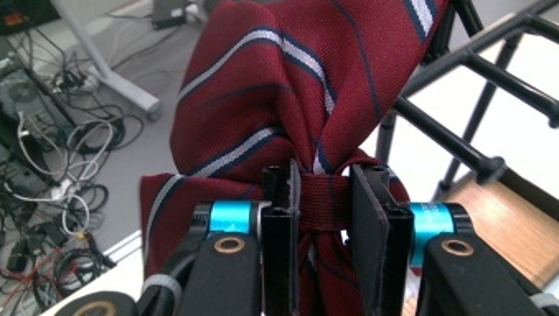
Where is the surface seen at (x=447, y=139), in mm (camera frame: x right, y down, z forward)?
(65, -7, 136)

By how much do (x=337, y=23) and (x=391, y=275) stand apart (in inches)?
2.43

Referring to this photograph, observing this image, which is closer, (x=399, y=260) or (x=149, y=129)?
(x=399, y=260)

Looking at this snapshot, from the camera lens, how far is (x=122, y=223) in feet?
3.854

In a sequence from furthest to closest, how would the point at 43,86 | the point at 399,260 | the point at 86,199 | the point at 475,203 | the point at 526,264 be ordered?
1. the point at 43,86
2. the point at 86,199
3. the point at 475,203
4. the point at 526,264
5. the point at 399,260

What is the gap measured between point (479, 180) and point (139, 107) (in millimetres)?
1514

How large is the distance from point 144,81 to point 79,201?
2.191 feet

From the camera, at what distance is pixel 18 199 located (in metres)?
1.224

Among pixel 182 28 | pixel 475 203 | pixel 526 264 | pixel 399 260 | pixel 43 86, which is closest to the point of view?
pixel 399 260

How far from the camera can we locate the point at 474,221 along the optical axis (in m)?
0.298

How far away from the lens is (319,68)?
92 mm

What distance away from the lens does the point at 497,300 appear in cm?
5.2

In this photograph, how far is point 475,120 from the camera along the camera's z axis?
0.240 meters

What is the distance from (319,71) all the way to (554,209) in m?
0.297

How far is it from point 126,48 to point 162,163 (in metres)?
0.894

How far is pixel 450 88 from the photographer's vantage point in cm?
42.3

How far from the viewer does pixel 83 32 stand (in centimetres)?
146.4

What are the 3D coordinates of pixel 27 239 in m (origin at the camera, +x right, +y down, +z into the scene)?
(-0.822, 0.267, 1.170)

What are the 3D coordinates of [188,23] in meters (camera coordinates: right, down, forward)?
(-0.481, -0.715, 1.946)

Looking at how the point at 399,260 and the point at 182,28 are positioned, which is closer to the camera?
the point at 399,260

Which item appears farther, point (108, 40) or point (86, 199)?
point (108, 40)

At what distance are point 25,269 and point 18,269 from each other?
0.93 inches

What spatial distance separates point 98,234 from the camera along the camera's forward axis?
1.160 metres
